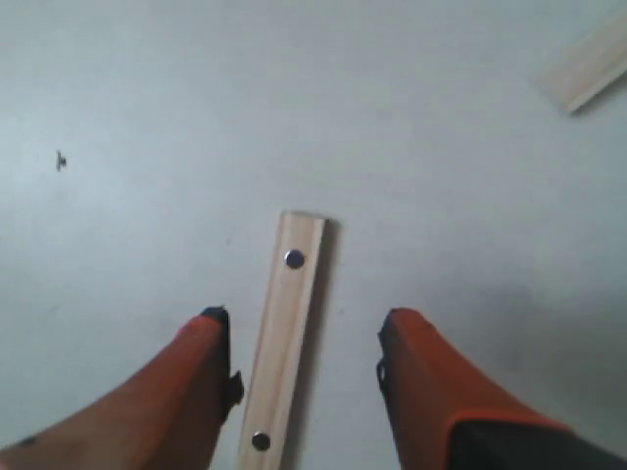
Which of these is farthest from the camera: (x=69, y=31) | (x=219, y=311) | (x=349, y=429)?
(x=69, y=31)

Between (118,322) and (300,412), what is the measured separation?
3.31 inches

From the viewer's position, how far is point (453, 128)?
0.560ft

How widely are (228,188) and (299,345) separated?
0.216 ft

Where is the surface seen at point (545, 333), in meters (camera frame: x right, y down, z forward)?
(0.079, 0.040, 0.166)

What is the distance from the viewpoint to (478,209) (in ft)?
0.56

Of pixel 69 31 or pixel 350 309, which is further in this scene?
pixel 69 31

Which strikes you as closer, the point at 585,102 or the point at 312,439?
the point at 585,102

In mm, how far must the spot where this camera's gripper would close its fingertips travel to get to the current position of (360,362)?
68

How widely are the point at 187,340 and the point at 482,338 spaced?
114 mm

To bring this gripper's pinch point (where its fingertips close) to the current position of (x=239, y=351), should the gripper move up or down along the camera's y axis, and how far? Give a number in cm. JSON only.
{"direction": "down", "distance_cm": 2.2}

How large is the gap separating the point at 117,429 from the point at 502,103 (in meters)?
0.15

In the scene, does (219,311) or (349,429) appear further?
(349,429)

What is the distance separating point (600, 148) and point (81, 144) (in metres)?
0.20

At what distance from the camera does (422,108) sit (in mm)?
173

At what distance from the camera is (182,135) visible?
194 millimetres

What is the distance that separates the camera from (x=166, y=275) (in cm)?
19.7

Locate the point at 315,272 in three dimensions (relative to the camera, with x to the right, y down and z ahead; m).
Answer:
(0.001, 0.022, 0.182)

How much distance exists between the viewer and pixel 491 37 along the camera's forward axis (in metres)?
0.17

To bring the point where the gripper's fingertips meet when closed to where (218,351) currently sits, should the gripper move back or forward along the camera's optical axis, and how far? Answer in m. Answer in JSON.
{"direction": "back", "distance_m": 0.018}

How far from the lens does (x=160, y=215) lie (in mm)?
197

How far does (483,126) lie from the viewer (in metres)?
0.17

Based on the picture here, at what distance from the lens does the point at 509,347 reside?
0.554 ft

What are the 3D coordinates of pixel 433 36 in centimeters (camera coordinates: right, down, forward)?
(4.3, -6.3, 17.2)

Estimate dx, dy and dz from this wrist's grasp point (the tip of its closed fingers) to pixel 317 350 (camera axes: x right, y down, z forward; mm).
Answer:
(3, 20, 64)

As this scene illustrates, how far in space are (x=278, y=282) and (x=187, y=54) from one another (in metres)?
0.10

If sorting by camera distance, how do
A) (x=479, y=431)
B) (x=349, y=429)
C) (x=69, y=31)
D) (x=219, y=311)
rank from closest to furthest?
(x=479, y=431), (x=219, y=311), (x=349, y=429), (x=69, y=31)
